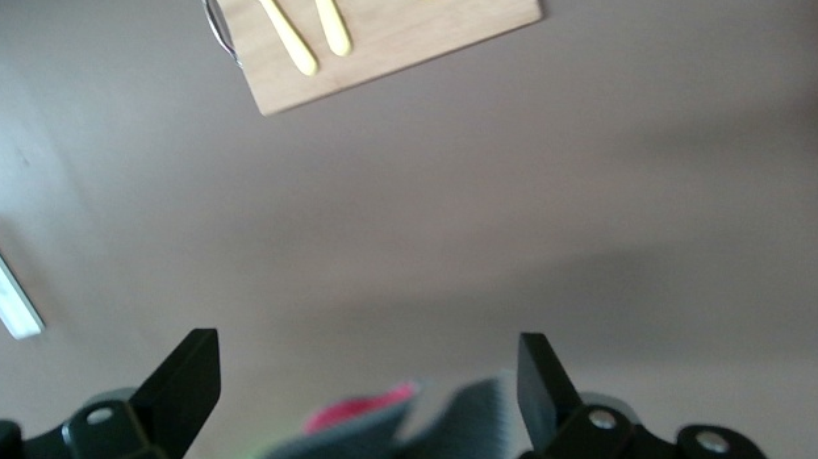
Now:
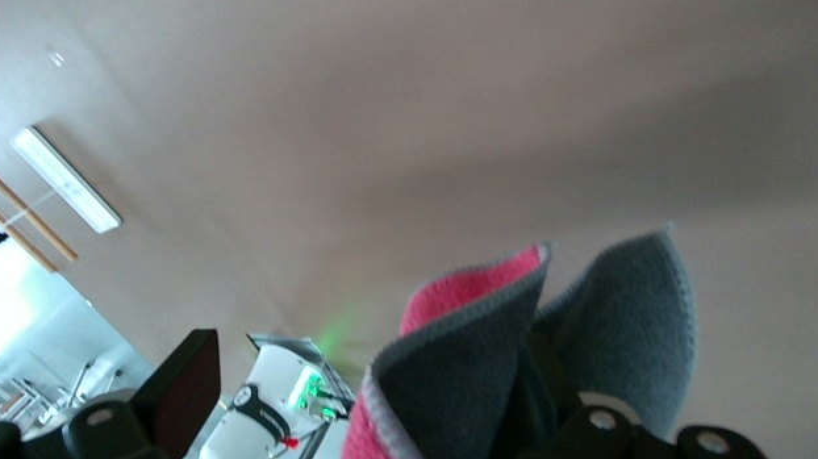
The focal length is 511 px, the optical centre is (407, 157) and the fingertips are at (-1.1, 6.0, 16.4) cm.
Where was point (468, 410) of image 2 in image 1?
out of view
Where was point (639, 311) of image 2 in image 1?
[469, 437]
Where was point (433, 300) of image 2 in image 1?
[321, 419]
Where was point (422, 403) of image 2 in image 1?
out of view
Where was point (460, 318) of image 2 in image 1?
[338, 434]
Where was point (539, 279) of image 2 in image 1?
[405, 408]
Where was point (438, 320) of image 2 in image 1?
[319, 433]
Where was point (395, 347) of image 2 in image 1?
[283, 450]
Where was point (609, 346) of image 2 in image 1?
out of view
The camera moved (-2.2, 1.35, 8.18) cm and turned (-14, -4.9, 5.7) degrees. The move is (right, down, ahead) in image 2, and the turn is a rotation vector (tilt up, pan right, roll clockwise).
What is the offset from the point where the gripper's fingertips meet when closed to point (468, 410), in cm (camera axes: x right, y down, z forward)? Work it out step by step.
Same point in image 1: out of view, so can't triangulate
Estimated depth ≈ 15.6 cm
Right of the camera = (x - centre x) × depth / focal length = (468 - 407) × 15.6 / 511 = 1.9 cm
Down from the camera = (y - centre y) × depth / focal length = (410 - 157) × 15.6 / 511 = 7.7 cm
Offset = (right, down, depth) - fingertips = (1.9, 7.7, 15.6) - (-1.1, 6.0, 16.4) = (3.0, 1.7, -0.8) cm
Between the fingers? maybe
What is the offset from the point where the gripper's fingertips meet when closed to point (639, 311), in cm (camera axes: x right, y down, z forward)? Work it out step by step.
Same point in image 1: (469, 437)
Lens distortion: small
Corrected for the turn = (469, 437) rotated by (14, 4.9, -5.7) degrees = (526, 286)
Disparity in x = 526 - 639 = -113 px
Pixels from centre = 526 - 407 = 119 px
Depth = (focal length × move right - pixels from centre × move ahead) / disparity = (511 × (-2.2) - 119 × 8.18) / (-113) = (-1124.2 - 973.42) / (-113) = -2097.62 / (-113) = 18.6 cm
Right of the camera = (x - centre x) × depth / focal length = (639 - 407) × 18.6 / 511 = 8.4 cm
Down from the camera = (y - centre y) × depth / focal length = (311 - 157) × 18.6 / 511 = 5.6 cm
Offset = (right, down, depth) - fingertips = (8.4, 5.6, 18.6) - (-1.1, 6.0, 16.4) = (9.5, -0.4, 2.2) cm
Between the fingers? no
